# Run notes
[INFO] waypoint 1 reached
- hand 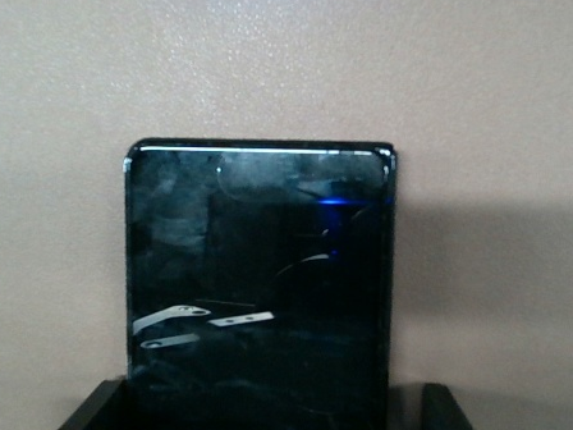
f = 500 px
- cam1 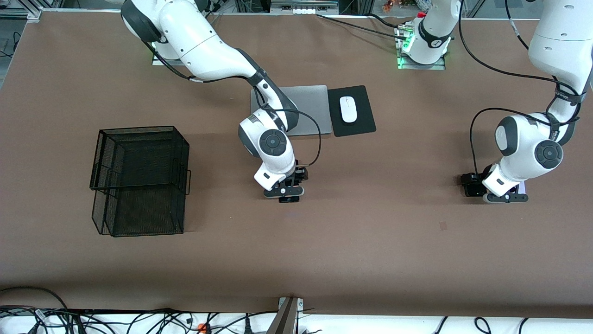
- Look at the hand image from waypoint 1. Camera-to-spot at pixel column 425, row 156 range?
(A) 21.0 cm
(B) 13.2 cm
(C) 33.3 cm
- (B) 13.2 cm
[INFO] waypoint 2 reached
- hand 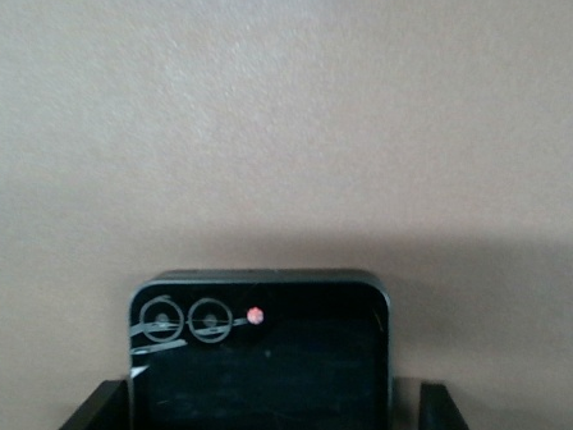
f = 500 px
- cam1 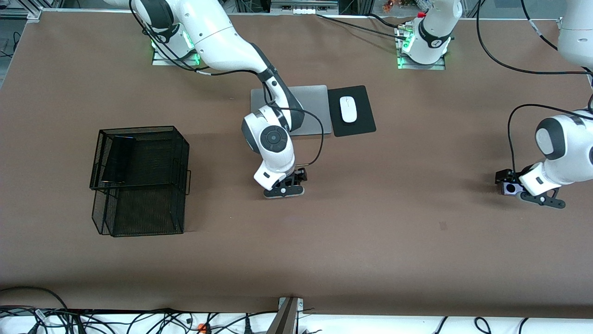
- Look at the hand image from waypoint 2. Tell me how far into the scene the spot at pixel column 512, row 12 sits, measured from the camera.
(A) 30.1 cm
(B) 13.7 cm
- (B) 13.7 cm
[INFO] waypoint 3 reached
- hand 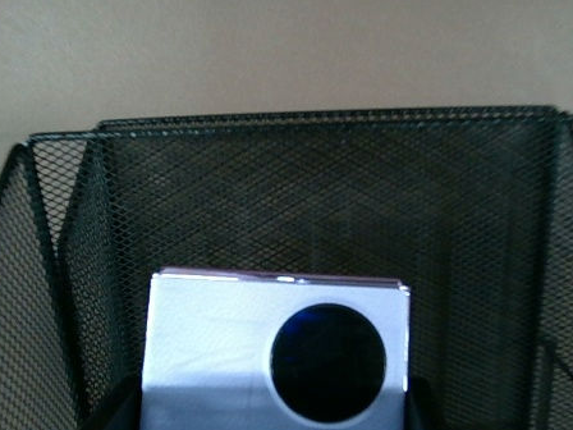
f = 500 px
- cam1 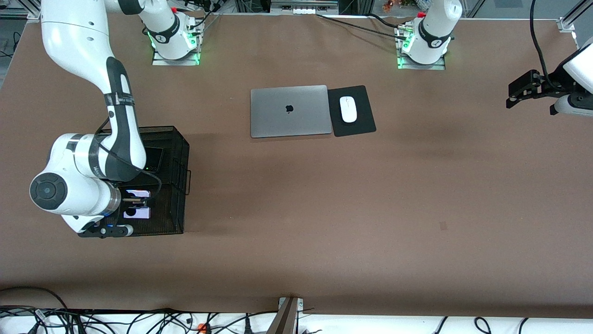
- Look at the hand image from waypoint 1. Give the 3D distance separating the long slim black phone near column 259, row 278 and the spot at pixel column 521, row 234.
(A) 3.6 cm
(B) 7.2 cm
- (B) 7.2 cm
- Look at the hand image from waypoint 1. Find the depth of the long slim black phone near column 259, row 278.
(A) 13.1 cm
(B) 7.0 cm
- (A) 13.1 cm
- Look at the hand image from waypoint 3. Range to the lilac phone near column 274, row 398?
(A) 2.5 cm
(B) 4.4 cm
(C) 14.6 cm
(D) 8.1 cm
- (C) 14.6 cm
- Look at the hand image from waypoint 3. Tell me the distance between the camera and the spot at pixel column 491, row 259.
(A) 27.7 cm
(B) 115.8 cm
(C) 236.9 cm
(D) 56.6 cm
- (A) 27.7 cm
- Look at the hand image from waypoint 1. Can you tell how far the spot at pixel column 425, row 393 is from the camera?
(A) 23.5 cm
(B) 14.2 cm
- (B) 14.2 cm
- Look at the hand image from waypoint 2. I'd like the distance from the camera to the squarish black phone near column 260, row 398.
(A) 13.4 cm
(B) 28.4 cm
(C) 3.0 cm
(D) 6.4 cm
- (A) 13.4 cm
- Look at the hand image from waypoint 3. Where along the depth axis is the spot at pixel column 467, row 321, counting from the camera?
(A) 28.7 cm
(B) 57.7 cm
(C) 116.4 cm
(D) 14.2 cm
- (A) 28.7 cm
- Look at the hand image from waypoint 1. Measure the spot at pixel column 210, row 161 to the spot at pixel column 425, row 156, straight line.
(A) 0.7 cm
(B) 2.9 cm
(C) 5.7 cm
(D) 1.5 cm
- (C) 5.7 cm
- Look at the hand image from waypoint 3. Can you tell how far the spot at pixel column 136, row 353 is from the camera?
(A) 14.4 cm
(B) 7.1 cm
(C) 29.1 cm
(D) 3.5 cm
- (C) 29.1 cm
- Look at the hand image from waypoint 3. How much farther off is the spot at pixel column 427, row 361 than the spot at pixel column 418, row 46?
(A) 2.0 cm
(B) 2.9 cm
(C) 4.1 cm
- (C) 4.1 cm
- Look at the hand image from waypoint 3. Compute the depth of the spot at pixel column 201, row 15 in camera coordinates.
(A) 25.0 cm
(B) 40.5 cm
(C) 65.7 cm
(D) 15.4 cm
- (A) 25.0 cm
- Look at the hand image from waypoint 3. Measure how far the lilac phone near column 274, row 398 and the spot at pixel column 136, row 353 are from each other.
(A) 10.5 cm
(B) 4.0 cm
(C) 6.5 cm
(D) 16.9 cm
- (D) 16.9 cm
